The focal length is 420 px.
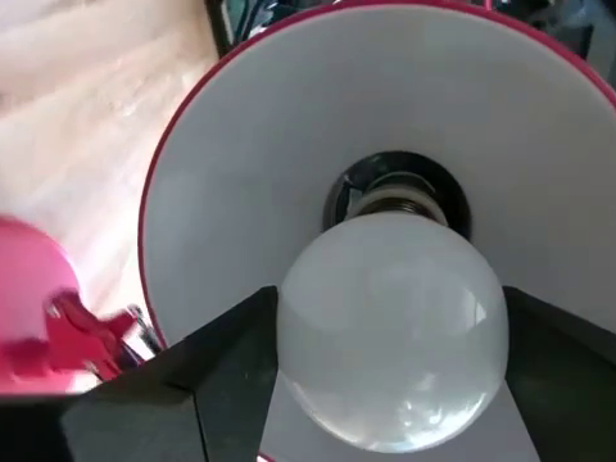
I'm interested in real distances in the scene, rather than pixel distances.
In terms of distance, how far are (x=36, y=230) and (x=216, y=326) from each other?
262 millimetres

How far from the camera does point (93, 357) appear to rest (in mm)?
244

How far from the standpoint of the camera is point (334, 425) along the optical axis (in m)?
0.089

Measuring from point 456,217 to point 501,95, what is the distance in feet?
0.148

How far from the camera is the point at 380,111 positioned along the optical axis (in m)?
0.111

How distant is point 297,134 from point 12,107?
25.6 centimetres

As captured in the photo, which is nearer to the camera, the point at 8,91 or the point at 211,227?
the point at 211,227

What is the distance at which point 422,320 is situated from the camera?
0.082 metres

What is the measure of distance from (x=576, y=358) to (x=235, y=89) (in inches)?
3.67

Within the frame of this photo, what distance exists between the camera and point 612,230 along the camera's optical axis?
0.095m

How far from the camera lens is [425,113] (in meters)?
0.108

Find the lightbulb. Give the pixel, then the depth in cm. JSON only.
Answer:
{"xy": [390, 330], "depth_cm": 8.4}

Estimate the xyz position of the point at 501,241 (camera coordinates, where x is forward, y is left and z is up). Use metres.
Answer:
(0.123, -0.060, -0.003)

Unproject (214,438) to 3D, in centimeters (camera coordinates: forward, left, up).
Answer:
(6.7, 1.5, -3.3)

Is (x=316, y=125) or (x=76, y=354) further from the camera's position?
(x=76, y=354)

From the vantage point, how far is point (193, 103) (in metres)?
0.105

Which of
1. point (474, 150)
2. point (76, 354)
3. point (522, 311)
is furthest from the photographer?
point (76, 354)

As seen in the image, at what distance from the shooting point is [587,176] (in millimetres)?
95
